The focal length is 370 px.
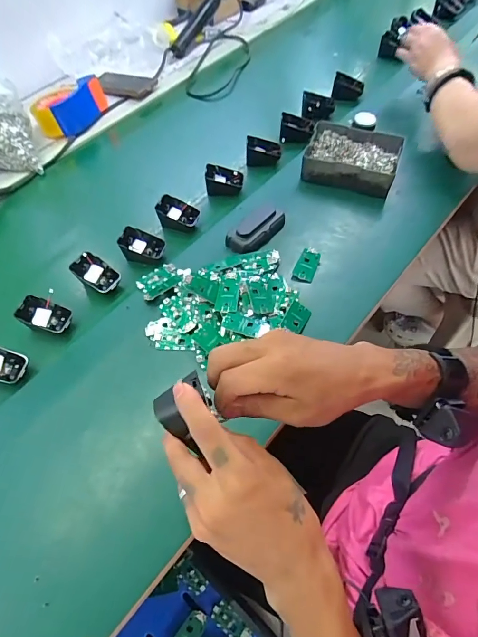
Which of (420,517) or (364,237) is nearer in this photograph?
(420,517)

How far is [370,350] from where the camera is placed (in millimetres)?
311

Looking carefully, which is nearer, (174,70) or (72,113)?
(72,113)

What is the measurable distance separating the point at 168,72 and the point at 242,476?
108.9 centimetres

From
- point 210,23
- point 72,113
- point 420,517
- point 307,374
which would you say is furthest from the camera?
point 210,23

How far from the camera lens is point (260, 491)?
0.225 metres

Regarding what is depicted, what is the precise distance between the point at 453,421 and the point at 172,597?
481 mm

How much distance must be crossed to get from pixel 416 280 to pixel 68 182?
839mm

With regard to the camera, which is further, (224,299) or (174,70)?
(174,70)

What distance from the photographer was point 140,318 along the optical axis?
54.4cm

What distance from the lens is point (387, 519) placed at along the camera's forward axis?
0.433m

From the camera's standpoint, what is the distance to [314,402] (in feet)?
0.881

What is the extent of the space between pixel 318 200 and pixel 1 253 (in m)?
0.623

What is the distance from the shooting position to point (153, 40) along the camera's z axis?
44.00 inches

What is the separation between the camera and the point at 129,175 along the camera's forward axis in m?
0.995

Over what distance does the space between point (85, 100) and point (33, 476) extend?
0.774 metres

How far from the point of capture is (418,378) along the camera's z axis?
30.3 centimetres

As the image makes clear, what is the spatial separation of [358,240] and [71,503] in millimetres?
572

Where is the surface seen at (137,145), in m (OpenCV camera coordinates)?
(-0.248, -0.408, 0.981)

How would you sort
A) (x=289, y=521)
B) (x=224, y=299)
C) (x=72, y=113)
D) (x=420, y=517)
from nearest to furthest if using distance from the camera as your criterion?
(x=289, y=521) < (x=420, y=517) < (x=224, y=299) < (x=72, y=113)

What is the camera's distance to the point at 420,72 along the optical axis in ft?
2.720

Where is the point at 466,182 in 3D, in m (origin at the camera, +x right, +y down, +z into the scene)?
(0.427, -0.245, 0.740)

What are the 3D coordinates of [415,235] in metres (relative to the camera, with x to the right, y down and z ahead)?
(0.299, -0.133, 0.658)
